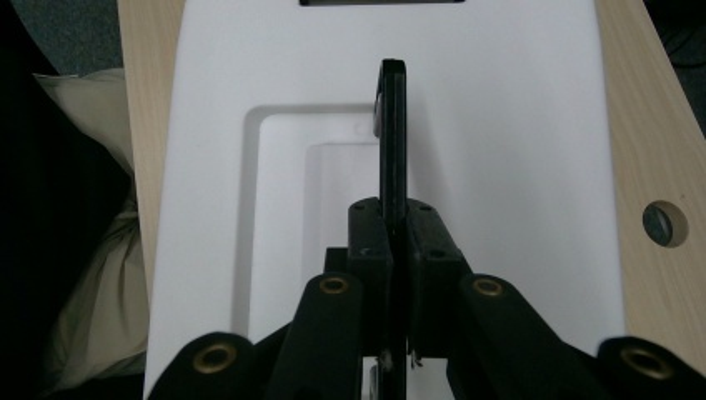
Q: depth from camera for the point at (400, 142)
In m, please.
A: 0.087
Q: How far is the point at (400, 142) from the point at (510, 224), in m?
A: 0.050
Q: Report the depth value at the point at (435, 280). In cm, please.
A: 7.0
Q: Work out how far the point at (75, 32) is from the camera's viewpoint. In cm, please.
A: 107.0
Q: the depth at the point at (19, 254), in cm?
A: 33.9
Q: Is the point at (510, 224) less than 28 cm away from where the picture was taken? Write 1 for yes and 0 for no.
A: 1
